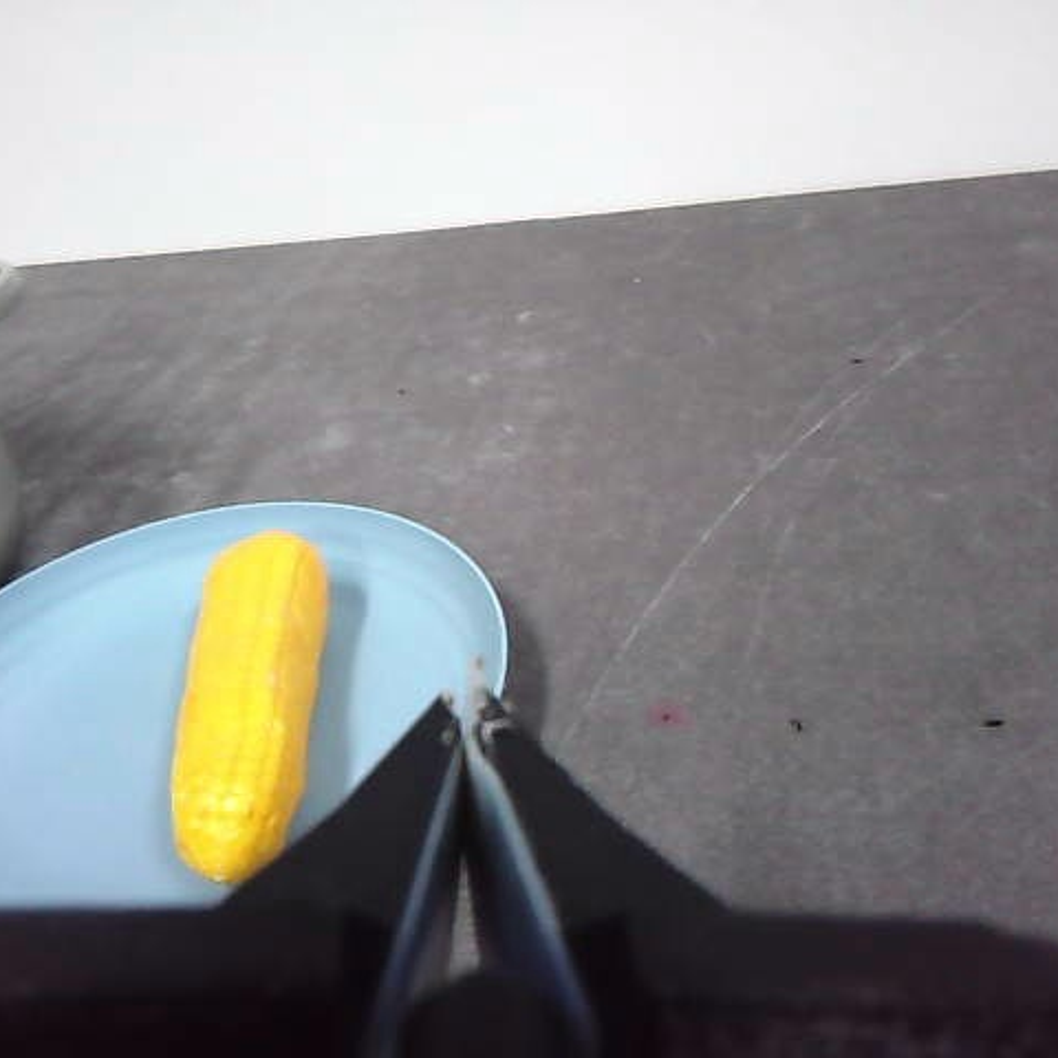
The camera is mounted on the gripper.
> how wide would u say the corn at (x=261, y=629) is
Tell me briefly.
Around 3.6 cm across.
